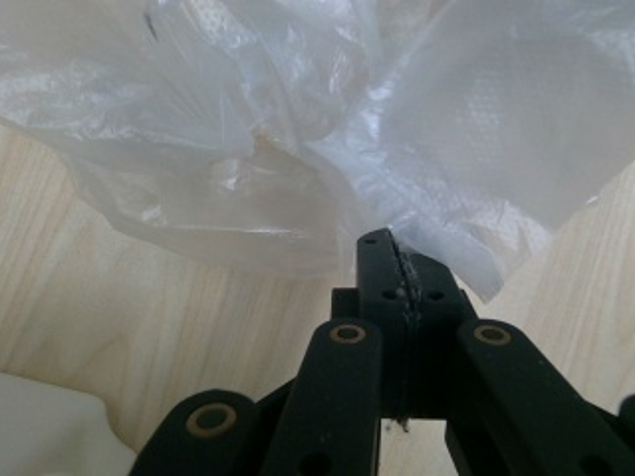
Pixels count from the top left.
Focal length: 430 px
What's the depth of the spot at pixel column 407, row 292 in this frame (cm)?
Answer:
Roughly 8.5 centimeters.
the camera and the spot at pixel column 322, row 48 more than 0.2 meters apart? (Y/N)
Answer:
N
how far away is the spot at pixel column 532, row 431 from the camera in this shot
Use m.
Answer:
Roughly 0.050 meters.
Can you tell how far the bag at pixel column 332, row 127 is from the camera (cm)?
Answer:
I'd say 13.1 centimeters.
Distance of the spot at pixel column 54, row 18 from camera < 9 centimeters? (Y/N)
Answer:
N
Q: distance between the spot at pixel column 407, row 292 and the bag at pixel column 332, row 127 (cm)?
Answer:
It's about 6.5 centimeters.
